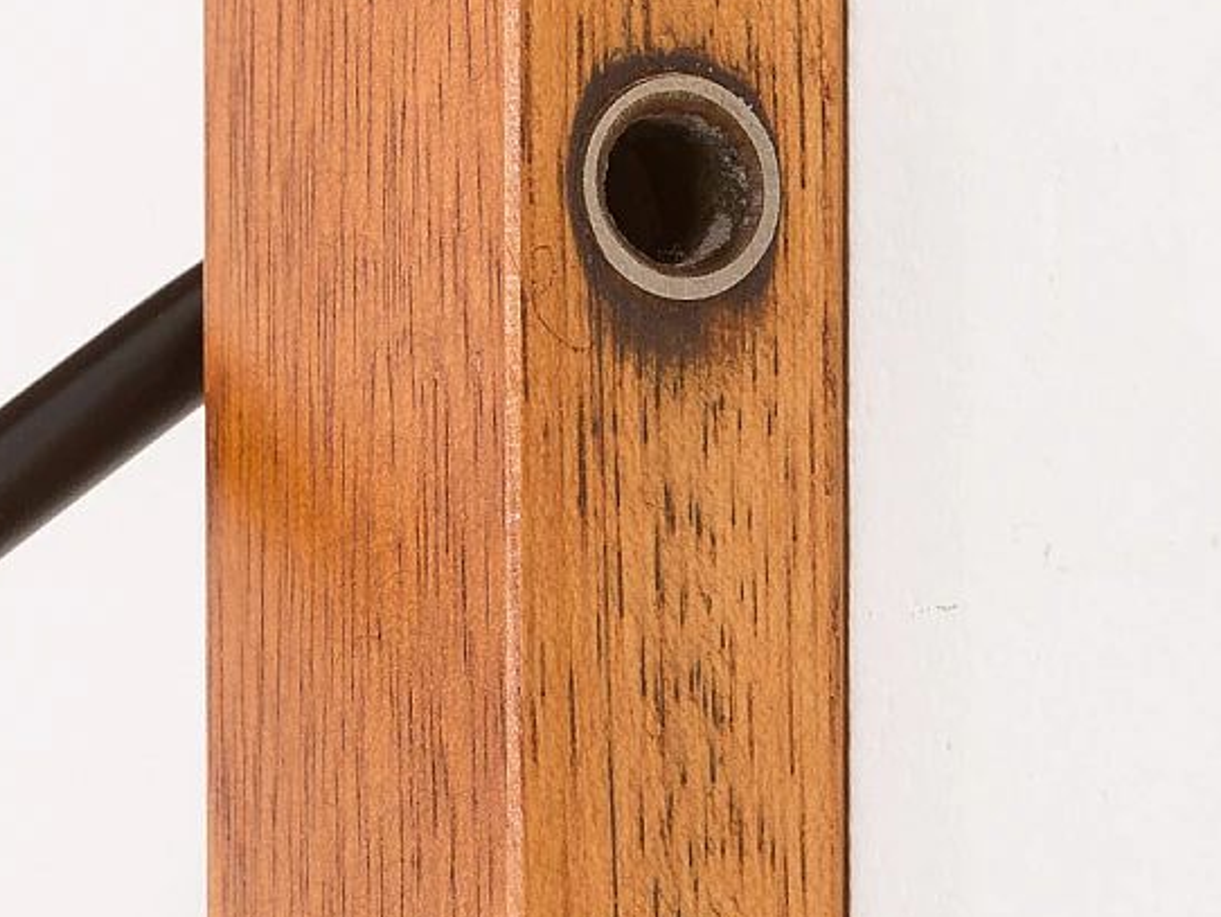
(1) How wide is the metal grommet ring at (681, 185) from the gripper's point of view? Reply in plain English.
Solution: Close to 0.4 in.
